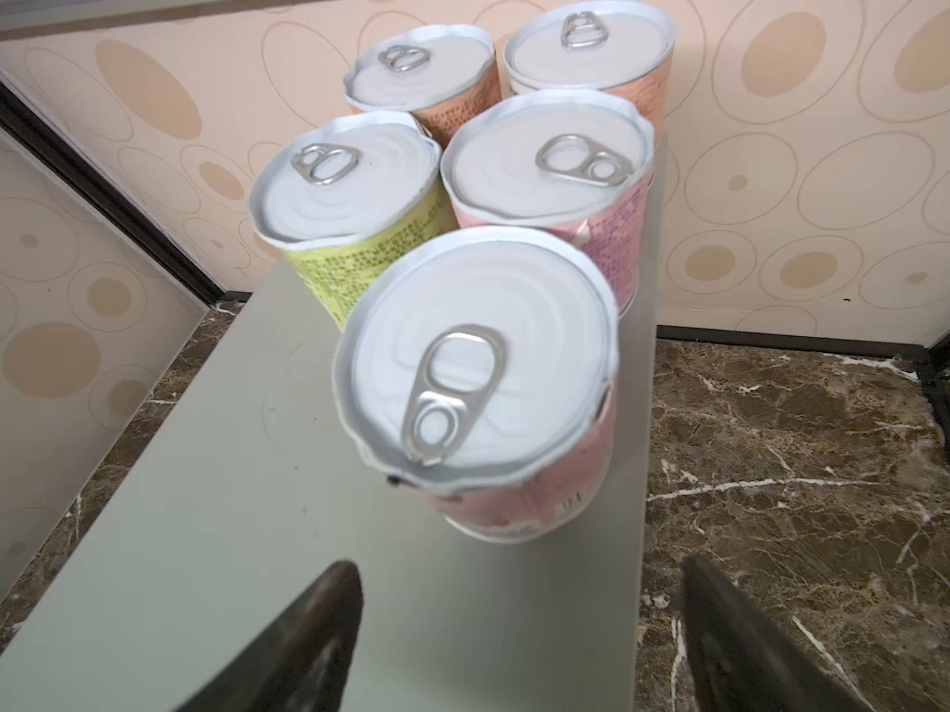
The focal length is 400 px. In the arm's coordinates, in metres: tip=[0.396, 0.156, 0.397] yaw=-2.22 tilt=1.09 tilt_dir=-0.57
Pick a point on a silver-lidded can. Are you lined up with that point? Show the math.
Silver-lidded can: pixel (549, 164)
Going straight down, the gripper lands at: (533, 598)
Error right in the picture ≈ 0.016 m
Error up in the picture ≈ 0.116 m
Picture right, in the arm's axes = (cos(yaw), sin(yaw)) = (cos(-2.22), sin(-2.22)) = (-0.605, -0.797)
Picture up, in the arm's axes = (-sin(yaw), cos(yaw)) = (0.797, -0.605)
Move = error right · picture right + error up · picture up = 0.016 · (-0.605, -0.797) + 0.116 · (0.797, -0.605) = (0.083, -0.083) m
Target = tip + move = (0.396, 0.156) + (0.083, -0.083) = (0.479, 0.073) m
Length of the move = √(0.083² + (-0.083)²) = 0.117 m
Lined up (within 0.02 m)? 0.117 ≥ 0.02, so no
